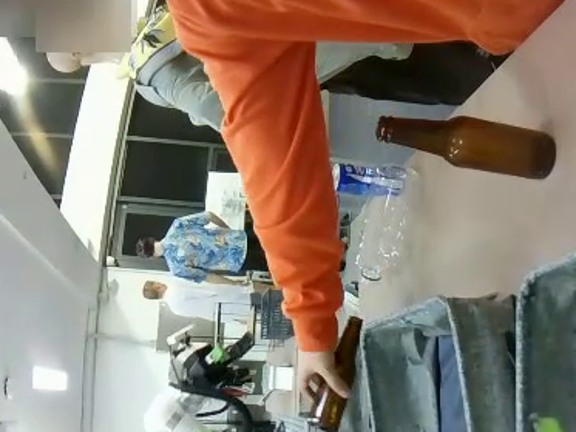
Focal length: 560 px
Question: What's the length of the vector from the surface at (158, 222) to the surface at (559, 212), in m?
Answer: 5.780 meters

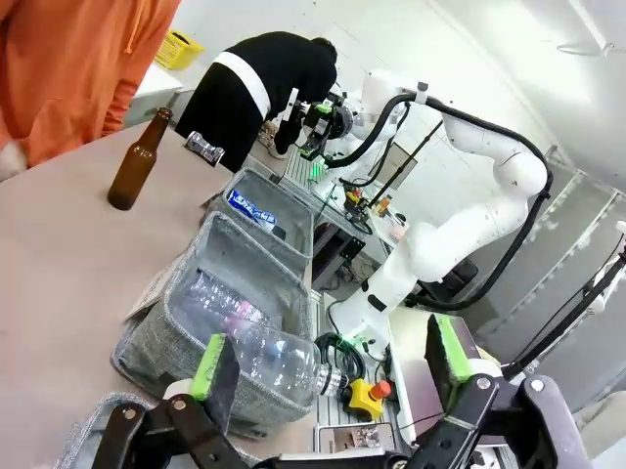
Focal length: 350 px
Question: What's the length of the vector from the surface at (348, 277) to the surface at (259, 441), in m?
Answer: 2.764 meters

